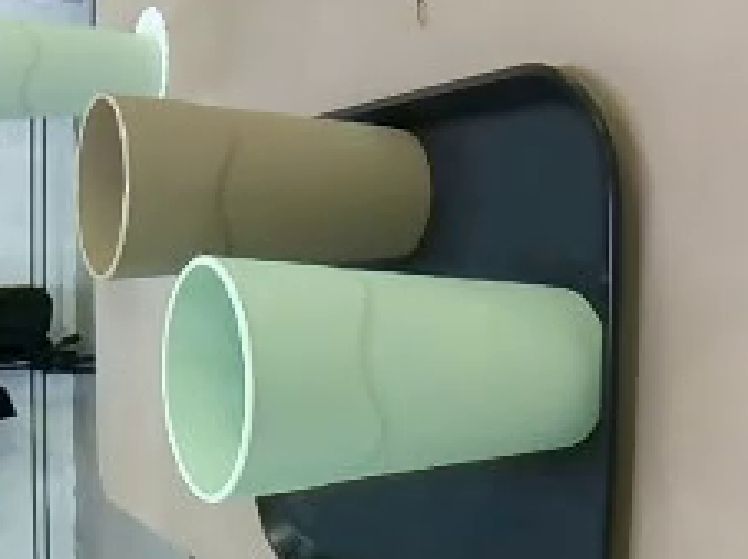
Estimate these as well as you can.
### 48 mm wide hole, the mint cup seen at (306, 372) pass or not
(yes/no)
no

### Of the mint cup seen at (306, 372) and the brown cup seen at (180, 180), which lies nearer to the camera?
mint cup

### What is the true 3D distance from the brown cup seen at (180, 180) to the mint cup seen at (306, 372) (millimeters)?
153

